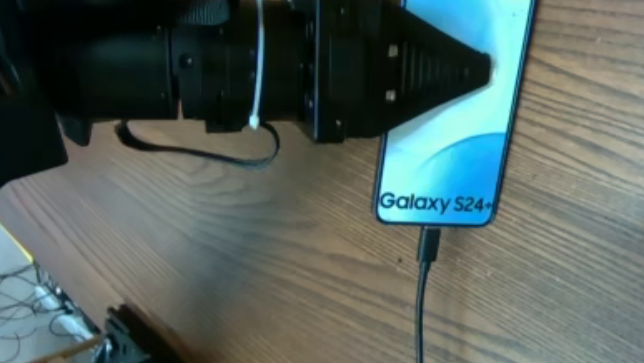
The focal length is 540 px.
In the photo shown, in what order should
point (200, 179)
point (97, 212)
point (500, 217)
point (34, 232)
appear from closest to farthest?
point (500, 217) < point (200, 179) < point (97, 212) < point (34, 232)

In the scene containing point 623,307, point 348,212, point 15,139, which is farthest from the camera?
point 348,212

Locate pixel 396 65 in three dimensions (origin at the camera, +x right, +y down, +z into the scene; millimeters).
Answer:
(37, -56, 262)

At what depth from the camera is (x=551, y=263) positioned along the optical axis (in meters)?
0.29

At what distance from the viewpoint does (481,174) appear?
0.31 m

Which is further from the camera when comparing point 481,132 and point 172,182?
point 172,182

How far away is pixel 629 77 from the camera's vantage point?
0.26 m

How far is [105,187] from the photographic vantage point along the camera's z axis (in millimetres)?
658

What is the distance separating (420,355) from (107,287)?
0.45 metres

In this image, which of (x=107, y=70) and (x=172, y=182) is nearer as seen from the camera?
(x=107, y=70)

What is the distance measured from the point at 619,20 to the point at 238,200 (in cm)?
33.4

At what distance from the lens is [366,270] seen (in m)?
0.39

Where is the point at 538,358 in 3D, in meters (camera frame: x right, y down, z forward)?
(0.128, 0.105, 0.299)

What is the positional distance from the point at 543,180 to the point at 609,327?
8.8cm

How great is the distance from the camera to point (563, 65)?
284mm

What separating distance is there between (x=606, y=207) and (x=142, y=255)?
19.13 inches

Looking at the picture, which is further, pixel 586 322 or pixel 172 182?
pixel 172 182

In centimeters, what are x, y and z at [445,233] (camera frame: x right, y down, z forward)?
(8.0, 3.4, 34.1)

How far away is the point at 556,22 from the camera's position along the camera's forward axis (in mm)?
286

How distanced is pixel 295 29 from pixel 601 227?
18.8 centimetres

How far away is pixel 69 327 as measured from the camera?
2738 millimetres

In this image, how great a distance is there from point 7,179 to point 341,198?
0.23 m

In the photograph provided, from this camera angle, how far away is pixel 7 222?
88.7cm
